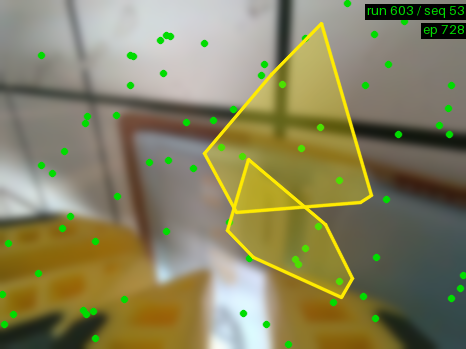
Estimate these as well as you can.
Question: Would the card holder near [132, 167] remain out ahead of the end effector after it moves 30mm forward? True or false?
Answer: true

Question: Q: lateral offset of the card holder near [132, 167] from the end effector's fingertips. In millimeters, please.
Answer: Taken left-right from the claw, the card holder near [132, 167] is located 46mm left.

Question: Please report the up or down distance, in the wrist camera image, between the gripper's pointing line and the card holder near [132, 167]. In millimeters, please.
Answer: Measured in the wrist cam image, the card holder near [132, 167]'s vertical distance from the end effector's aim line is 20mm up.

